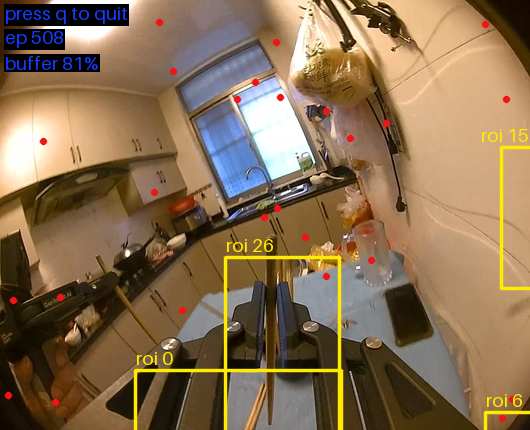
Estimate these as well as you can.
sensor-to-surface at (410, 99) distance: 0.29 metres
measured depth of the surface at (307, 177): 1.93 metres
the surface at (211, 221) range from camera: 2.13 metres
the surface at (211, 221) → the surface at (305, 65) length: 1.90 metres
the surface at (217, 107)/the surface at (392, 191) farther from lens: The surface at (217, 107)
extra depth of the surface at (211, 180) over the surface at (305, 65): 1.76 metres
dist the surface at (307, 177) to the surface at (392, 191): 1.33 metres
